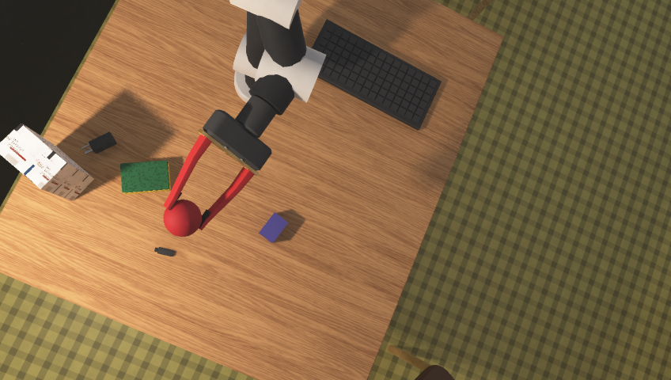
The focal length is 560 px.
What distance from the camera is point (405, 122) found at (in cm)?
127.7

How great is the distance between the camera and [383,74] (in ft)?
4.189

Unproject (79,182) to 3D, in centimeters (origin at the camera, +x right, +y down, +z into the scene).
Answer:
(-49.8, -1.5, 109.3)

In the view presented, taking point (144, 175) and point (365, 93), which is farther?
point (365, 93)

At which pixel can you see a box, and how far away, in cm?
[44,163], 96.0 cm

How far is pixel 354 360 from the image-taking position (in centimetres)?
120.1

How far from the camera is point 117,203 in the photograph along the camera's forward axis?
1.156 meters

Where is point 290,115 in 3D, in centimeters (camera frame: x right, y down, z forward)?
(-10.1, -16.4, 124.4)

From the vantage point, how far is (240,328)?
116.8 cm

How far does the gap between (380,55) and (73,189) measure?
28.00 inches

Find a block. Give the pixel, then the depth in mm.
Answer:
(273, 227), 1173 mm

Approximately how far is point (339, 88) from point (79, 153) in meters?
0.569

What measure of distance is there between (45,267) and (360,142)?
701 mm

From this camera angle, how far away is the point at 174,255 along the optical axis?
45.79 inches

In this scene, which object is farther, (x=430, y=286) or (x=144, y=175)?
(x=430, y=286)

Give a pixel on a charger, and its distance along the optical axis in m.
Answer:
(100, 143), 1.136 m

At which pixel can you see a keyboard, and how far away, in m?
[375,75], 1.273 m

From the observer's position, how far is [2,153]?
3.116 feet

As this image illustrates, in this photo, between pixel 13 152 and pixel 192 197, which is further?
pixel 192 197

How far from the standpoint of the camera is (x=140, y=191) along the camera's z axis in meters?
1.136

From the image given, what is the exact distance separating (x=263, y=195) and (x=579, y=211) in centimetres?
153.7
